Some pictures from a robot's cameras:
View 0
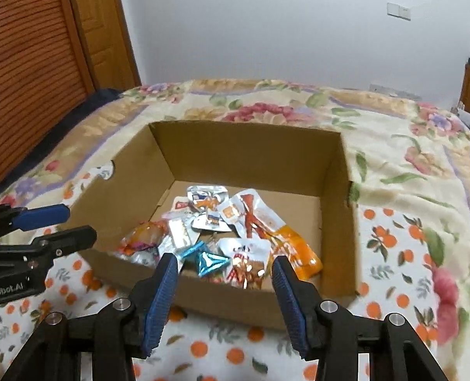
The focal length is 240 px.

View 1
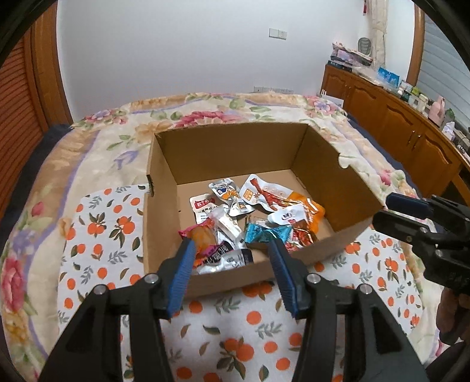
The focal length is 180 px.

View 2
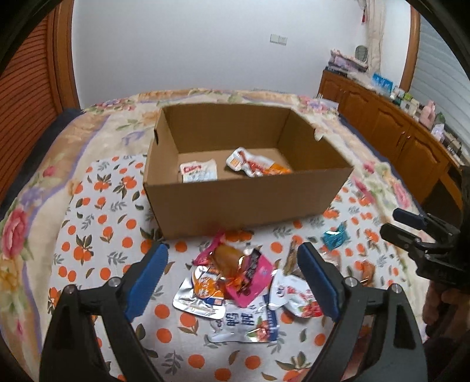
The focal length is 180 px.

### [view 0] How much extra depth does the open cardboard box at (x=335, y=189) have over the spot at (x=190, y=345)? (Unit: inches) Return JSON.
{"answer_in": 2.3}

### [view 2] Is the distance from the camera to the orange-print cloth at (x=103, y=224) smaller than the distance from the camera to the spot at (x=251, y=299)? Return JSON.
{"answer": false}

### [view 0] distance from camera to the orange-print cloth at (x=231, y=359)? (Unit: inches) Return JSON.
{"answer_in": 8.5}

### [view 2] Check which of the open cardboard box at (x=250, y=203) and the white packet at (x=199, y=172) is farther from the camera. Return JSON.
{"answer": "white packet"}

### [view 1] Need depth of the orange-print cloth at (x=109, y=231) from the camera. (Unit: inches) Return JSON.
{"answer_in": 10.9}

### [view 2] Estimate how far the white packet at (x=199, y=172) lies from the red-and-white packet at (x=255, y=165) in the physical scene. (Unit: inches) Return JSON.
{"answer_in": 4.8}

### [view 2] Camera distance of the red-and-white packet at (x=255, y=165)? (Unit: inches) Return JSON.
{"answer_in": 15.2}

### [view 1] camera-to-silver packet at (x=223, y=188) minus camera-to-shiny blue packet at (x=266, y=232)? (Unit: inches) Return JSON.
{"answer_in": 3.0}

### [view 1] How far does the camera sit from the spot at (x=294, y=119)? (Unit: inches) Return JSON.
{"answer_in": 28.1}

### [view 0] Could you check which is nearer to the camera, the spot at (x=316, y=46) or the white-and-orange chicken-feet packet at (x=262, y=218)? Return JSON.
{"answer": "white-and-orange chicken-feet packet at (x=262, y=218)"}

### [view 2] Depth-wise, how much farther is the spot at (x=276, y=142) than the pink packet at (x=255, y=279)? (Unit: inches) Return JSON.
{"answer_in": 9.4}

